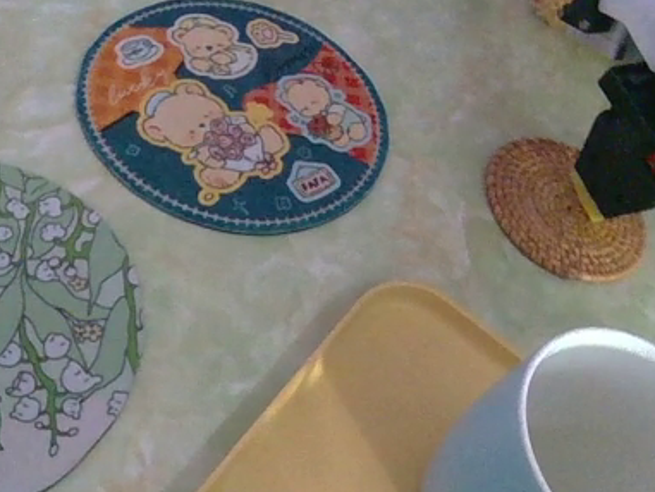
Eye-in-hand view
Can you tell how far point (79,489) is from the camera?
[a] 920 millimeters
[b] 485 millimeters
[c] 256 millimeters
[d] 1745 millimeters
c
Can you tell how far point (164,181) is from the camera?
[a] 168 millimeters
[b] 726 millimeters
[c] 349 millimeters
c
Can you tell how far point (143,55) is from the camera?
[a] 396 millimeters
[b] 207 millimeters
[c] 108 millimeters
a
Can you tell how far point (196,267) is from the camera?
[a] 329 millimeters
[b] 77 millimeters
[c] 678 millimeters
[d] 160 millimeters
a
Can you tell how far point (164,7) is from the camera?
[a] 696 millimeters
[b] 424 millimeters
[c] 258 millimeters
b
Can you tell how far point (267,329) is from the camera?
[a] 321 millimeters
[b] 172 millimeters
a
